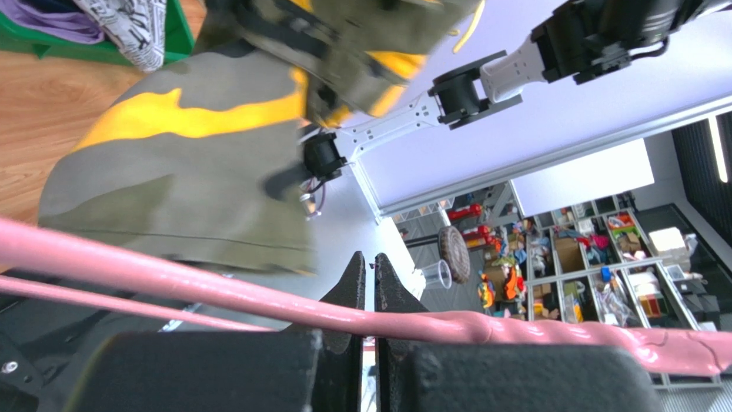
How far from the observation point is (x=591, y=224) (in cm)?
524.8

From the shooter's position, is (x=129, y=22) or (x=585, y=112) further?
(x=585, y=112)

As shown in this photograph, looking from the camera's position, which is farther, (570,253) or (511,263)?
(570,253)

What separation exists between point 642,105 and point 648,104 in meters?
0.010

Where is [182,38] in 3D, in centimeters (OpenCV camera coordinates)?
(-28.2, -25.7, 59.1)

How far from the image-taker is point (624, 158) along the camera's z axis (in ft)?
11.186

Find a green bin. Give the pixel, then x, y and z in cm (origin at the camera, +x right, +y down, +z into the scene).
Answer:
[177, 32], at (-28.9, -26.7, 59.2)

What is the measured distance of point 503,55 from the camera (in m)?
0.636

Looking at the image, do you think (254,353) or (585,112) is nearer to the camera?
(254,353)

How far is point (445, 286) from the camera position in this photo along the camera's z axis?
1.130 m

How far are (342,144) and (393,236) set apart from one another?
19.93 inches

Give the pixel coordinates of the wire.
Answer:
(522, 328)

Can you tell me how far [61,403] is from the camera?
385 millimetres

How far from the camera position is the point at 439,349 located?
34mm

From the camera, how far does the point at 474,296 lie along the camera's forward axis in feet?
13.604

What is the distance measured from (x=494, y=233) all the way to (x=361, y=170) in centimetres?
371.3

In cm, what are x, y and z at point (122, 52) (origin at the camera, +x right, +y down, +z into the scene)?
(-30.3, -19.2, 48.0)

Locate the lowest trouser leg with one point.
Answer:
[177,173]

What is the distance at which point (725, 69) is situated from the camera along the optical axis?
720 millimetres

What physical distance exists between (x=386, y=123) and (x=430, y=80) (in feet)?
1.067
